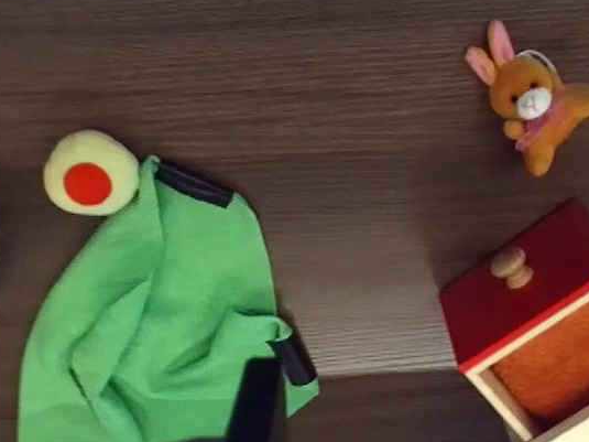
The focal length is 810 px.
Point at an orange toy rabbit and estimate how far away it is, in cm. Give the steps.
Pixel: (544, 105)
Endpoints: (474, 47), (569, 135)
Span in the image = sqrt((569 - 474)^2 + (135 - 47)^2) = 129 px
True span: about 7.7 cm
Distance from the camera = focal length * true span / span in the image = 810 * 7.7 / 129 = 48.3 cm
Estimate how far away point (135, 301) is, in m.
0.533
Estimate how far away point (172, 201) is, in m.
0.515
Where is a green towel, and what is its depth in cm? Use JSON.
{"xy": [157, 314], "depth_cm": 55.2}
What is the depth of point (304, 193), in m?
0.526
